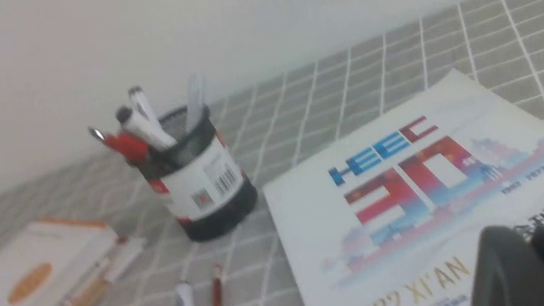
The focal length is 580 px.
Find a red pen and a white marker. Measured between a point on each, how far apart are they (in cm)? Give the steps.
Red pen: at (124, 142), depth ≈ 51.6 cm
White marker: at (135, 123), depth ≈ 48.3 cm
Gap across the image ≈ 2.4 cm
Depth gap = 51.6 - 48.3 = 3.3 cm
Total distance = sqrt(gap across the image^2 + depth gap^2) = sqrt(2.4^2 + 3.3^2) = 4.1 cm
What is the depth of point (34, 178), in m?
1.00
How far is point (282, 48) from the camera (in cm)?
81.4
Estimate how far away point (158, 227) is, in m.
0.63
